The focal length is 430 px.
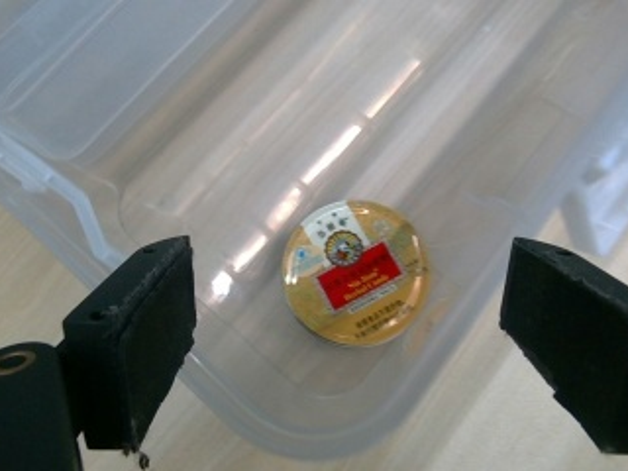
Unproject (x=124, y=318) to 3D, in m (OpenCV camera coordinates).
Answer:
(-0.031, 0.013, 0.068)

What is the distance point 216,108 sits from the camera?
260mm

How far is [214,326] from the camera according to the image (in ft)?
0.73

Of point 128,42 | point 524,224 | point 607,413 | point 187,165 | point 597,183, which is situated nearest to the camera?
point 607,413

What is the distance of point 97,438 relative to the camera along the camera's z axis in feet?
0.23

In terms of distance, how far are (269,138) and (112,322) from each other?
0.20 meters

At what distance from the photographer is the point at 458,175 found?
0.24 metres

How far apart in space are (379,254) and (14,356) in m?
0.16

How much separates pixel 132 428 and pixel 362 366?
158mm

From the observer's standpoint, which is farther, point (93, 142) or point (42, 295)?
point (93, 142)

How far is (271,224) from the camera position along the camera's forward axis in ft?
0.78

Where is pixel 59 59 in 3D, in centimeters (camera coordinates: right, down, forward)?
(-16.7, -11.6, 27.8)

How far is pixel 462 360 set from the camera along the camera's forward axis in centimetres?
21.2

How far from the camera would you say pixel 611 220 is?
173mm

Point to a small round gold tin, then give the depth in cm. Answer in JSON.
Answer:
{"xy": [354, 271], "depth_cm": 19.9}

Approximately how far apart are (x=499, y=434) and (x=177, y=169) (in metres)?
0.22

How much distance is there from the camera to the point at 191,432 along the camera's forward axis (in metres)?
0.21

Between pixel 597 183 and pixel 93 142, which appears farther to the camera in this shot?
pixel 93 142
